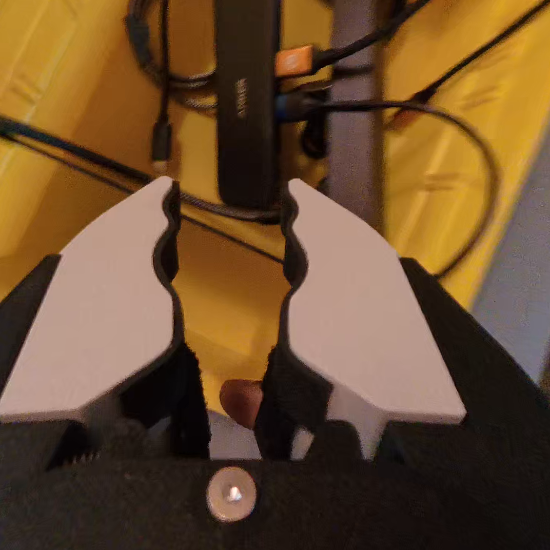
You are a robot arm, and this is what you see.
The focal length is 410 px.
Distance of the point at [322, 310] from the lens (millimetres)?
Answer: About 84 millimetres
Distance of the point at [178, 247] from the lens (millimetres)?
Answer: About 247 millimetres
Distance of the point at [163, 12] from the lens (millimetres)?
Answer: About 209 millimetres
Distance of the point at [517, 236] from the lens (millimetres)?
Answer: About 293 millimetres
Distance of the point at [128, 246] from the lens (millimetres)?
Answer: About 93 millimetres
